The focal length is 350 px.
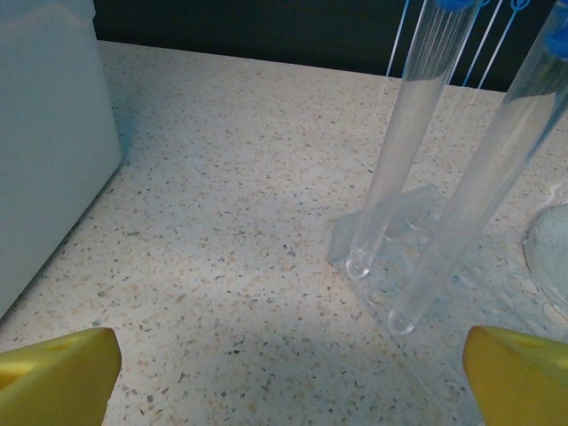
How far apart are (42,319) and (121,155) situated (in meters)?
0.126

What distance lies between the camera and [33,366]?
70 mm

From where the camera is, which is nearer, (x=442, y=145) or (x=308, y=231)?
(x=308, y=231)

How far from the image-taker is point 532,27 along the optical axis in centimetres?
36.2

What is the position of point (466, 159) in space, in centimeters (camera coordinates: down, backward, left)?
(-5.0, -29.9, -15.7)

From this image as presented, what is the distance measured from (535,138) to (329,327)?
0.127 m

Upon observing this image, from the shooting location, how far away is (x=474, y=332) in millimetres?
88

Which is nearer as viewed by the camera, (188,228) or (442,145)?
(188,228)

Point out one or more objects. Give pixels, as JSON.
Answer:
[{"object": "clear rack", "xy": [415, 210]}]

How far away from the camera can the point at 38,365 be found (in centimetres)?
7.0

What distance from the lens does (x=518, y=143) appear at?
0.104 meters

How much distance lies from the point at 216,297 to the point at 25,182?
0.363ft

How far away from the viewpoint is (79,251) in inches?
8.15

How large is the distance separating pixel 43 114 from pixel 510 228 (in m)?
0.294

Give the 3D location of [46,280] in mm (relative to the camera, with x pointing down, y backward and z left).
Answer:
(36, -192, 133)

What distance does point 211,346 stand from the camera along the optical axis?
174mm

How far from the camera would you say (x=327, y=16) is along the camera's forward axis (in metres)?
0.387

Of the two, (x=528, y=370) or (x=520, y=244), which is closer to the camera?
(x=528, y=370)
